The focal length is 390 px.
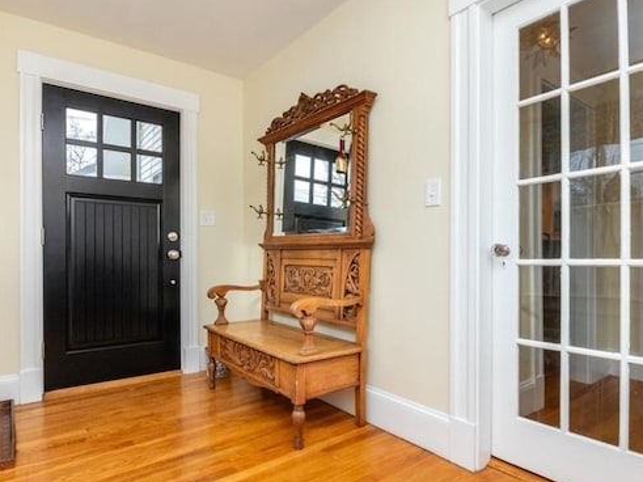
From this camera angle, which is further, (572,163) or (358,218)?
(358,218)

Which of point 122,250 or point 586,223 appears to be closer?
point 586,223

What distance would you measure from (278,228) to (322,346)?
0.98 meters

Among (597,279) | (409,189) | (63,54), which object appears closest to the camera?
(597,279)

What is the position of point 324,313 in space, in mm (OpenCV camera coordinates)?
(9, 421, 2270)

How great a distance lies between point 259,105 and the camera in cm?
306

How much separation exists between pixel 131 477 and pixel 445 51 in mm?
2217

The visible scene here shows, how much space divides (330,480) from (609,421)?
1.03 metres

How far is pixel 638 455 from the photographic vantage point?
139cm

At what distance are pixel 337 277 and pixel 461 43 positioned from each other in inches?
48.4

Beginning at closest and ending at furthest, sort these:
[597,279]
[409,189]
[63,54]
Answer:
[597,279] → [409,189] → [63,54]

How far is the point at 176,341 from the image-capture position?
282 centimetres

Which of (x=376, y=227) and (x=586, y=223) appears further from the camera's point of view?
(x=376, y=227)

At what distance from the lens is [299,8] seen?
236 centimetres

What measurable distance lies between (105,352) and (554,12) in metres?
2.99

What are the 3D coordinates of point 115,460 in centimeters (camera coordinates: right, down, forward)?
(-88, 94, 159)

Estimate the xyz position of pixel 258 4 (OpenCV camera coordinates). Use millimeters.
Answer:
(-369, -1361, 2294)

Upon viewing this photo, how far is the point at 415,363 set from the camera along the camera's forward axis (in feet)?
6.19

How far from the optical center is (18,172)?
7.39 ft

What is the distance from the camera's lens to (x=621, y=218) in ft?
4.76

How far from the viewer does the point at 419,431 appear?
5.98 ft

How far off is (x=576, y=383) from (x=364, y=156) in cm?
135

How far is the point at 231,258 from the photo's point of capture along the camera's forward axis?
312cm
